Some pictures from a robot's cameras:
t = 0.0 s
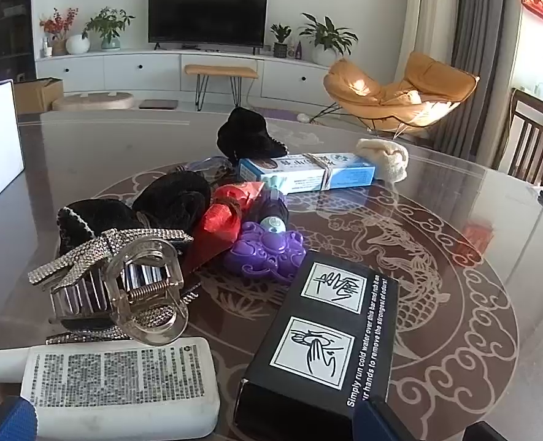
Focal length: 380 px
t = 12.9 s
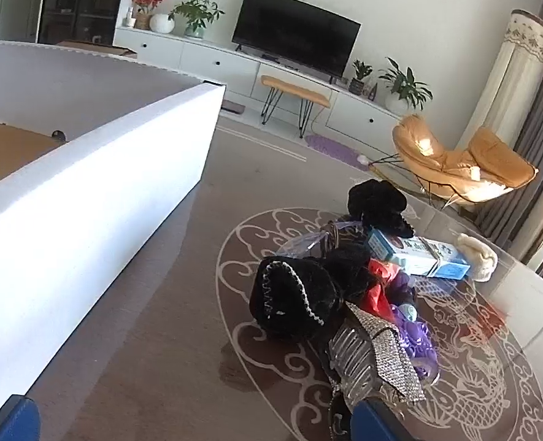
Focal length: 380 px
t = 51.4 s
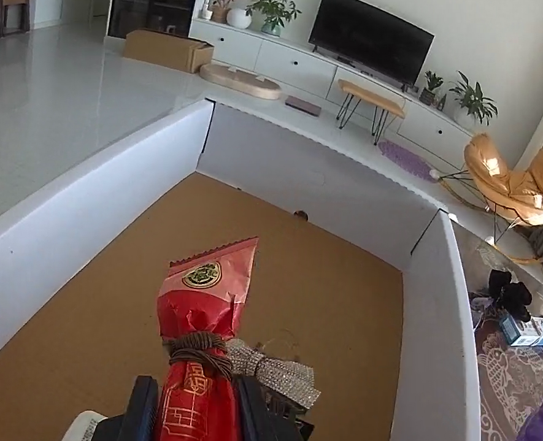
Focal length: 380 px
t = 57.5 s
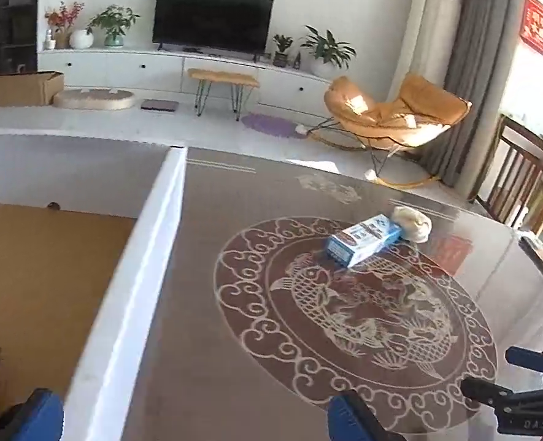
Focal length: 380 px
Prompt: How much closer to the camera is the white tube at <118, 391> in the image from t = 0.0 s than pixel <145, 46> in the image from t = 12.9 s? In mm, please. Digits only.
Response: 2537

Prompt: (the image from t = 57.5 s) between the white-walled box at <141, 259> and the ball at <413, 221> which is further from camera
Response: ball

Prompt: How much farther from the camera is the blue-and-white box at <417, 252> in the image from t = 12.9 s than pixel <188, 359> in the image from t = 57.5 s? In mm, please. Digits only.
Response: 75

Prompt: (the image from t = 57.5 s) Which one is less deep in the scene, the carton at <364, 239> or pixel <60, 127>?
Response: carton at <364, 239>

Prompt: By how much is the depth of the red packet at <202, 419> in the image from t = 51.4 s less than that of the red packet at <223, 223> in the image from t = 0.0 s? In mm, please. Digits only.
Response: 151

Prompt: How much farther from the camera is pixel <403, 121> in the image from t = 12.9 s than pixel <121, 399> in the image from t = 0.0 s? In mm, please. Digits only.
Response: 2040

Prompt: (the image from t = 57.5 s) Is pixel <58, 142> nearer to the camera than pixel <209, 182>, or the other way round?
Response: pixel <58, 142>

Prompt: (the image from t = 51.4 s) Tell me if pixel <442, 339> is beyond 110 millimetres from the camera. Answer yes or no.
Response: yes

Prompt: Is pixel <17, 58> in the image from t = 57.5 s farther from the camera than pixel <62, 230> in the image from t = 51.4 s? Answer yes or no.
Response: yes

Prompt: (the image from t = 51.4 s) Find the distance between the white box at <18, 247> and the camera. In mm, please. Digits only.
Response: 201

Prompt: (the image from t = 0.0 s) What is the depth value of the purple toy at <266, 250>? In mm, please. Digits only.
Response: 229

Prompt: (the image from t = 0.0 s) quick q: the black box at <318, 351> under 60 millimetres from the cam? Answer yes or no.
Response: no

